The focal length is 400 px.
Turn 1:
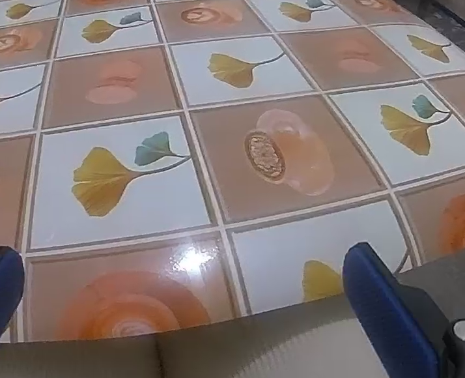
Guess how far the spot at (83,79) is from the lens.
28 cm
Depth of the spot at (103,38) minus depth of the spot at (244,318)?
15 cm
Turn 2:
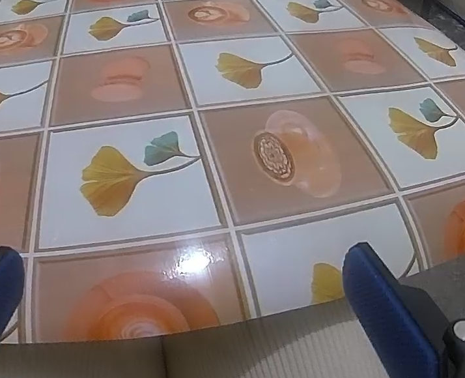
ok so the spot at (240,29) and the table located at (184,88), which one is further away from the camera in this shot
the spot at (240,29)
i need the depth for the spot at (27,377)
17 cm
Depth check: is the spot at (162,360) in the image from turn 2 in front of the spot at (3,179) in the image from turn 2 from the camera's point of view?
no
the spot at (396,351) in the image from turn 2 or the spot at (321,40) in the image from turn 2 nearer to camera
the spot at (396,351) in the image from turn 2
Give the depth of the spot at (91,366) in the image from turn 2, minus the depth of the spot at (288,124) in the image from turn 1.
-6 cm
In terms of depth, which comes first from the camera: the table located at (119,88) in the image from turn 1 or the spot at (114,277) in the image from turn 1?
the spot at (114,277) in the image from turn 1
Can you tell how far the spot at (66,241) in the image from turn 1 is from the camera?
19 cm
